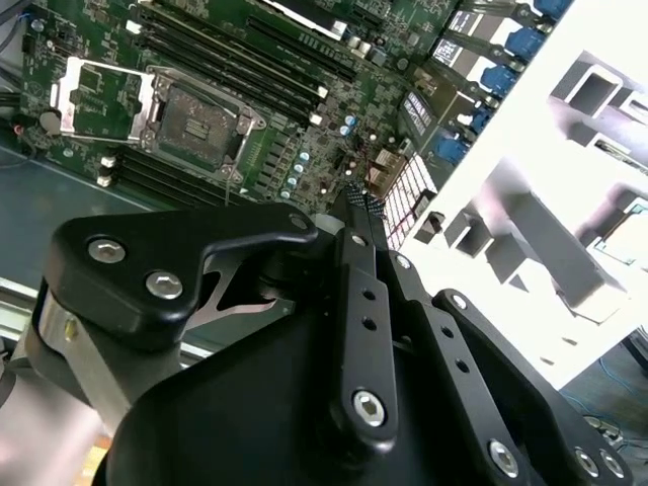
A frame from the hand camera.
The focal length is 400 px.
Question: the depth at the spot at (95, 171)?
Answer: 36.7 cm

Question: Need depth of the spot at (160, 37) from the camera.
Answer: 30.3 cm

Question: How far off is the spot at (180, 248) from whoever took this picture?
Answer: 8.4 cm

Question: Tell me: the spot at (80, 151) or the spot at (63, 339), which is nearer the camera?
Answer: the spot at (63, 339)

